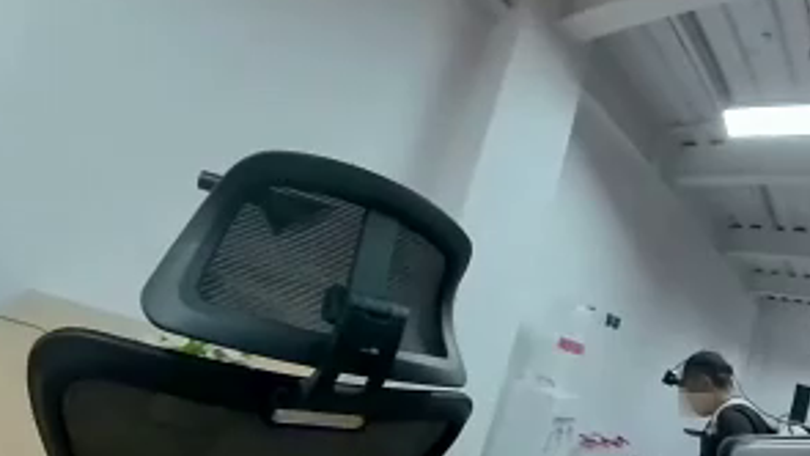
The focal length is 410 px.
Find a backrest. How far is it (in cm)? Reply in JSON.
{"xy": [295, 237], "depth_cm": 35.3}
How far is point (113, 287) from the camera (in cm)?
106.8
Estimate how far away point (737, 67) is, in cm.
209.6
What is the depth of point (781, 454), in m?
0.16
